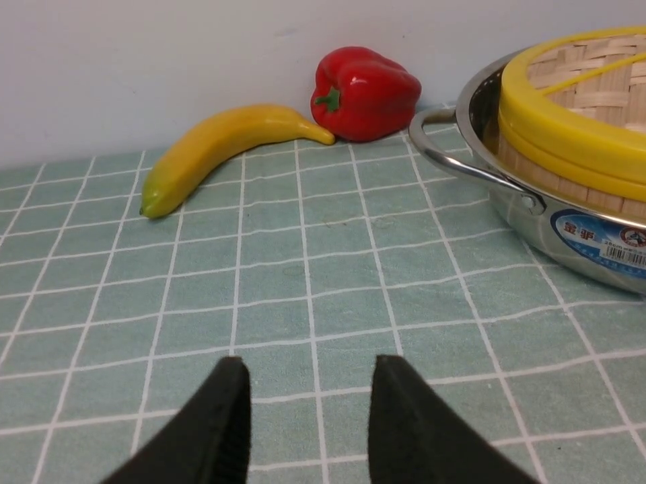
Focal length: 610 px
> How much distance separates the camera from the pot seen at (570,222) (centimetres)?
32.3 cm
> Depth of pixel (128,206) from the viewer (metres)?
0.488 m
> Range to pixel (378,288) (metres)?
0.379 m
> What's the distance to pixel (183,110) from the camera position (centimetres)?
54.5 cm
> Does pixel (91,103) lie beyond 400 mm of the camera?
Yes
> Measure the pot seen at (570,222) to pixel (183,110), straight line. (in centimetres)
35.5 cm
